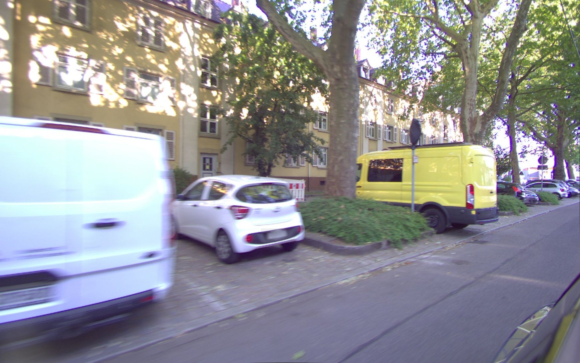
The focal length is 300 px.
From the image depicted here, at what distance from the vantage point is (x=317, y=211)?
25.0ft

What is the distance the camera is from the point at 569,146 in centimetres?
3869

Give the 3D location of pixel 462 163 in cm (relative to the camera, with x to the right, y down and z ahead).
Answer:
(477, -38, 812)

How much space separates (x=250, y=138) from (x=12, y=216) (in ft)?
59.9

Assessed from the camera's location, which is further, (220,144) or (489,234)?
(220,144)

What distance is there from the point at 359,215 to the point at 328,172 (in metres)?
2.01

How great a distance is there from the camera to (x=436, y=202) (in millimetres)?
8571

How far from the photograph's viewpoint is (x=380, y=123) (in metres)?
30.0

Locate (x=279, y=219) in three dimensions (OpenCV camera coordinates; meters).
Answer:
(-0.12, 0.73, 5.50)

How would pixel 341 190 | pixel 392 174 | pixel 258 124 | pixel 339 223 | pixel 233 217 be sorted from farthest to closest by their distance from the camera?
pixel 258 124 > pixel 392 174 > pixel 341 190 > pixel 339 223 > pixel 233 217

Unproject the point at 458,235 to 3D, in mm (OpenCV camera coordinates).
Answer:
(4739, 1517, 8250)

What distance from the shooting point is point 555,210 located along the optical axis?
1528cm

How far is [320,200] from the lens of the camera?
27.4 feet

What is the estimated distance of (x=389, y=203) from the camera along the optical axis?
26.6 feet

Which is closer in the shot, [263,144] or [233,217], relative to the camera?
[233,217]

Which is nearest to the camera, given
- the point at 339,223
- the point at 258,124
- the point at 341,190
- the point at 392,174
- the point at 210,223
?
the point at 210,223

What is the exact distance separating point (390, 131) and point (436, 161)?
982 inches

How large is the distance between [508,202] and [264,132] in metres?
13.2

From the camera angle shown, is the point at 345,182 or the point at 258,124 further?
the point at 258,124

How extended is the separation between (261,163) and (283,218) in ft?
42.3

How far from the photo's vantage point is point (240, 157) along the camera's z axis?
19.7m

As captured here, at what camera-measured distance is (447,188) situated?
837 centimetres

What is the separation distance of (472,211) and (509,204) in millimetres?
7469
